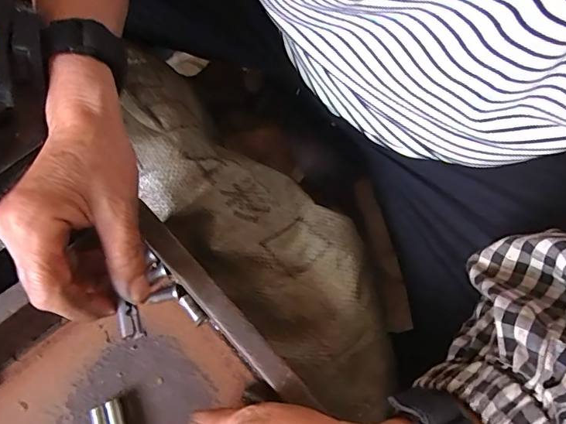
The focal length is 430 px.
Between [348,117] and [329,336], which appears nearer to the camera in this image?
[329,336]

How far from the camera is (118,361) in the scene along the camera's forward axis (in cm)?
31.8

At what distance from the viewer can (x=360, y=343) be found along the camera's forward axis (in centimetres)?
33.8

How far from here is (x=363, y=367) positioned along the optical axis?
33.4 centimetres

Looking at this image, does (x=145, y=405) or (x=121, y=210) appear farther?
(x=145, y=405)

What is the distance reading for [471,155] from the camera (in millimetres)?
311

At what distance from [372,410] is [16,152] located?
330 mm

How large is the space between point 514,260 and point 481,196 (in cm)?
9.7

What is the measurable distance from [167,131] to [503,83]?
0.869 ft

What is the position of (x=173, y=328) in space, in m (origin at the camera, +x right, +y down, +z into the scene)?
(-0.084, 0.089, 0.330)

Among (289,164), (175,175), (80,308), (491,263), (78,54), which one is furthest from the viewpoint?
(289,164)

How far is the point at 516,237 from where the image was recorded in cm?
28.0

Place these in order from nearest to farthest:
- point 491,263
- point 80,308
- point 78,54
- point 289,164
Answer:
point 80,308 < point 78,54 < point 491,263 < point 289,164

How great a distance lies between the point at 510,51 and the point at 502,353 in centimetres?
15.9

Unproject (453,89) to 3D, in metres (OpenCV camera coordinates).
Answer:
(0.103, -0.074, 0.266)

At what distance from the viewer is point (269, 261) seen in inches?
13.84

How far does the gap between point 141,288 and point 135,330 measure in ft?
0.08

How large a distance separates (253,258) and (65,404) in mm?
171

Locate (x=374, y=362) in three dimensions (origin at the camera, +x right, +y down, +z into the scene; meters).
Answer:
(0.070, 0.116, 0.337)

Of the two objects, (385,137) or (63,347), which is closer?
(63,347)

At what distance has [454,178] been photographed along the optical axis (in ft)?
1.22

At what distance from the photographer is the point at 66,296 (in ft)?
0.73

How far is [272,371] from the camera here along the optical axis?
27.0 centimetres
